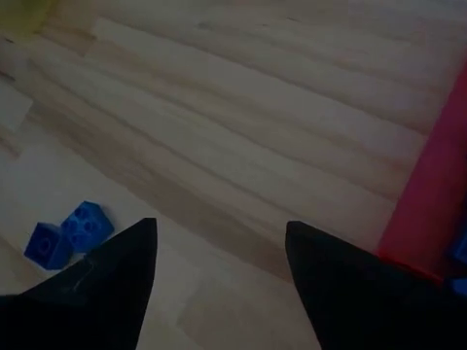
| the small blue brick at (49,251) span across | 0.039 meters |
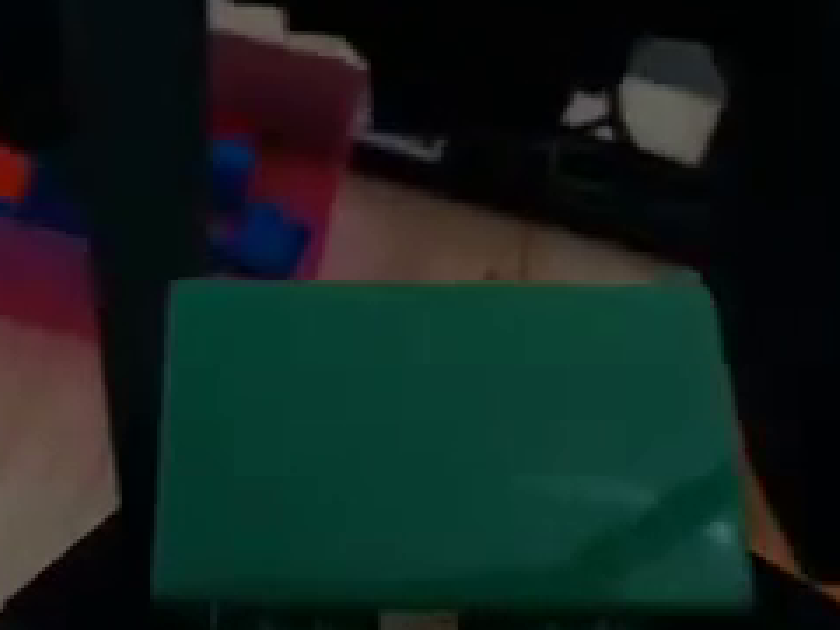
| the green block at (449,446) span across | 0.019 meters |
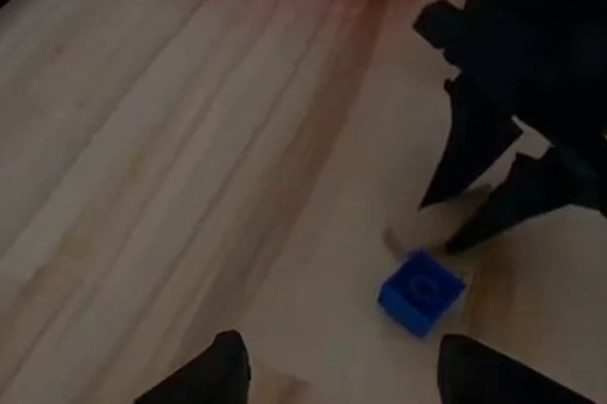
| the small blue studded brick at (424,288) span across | 0.033 meters |
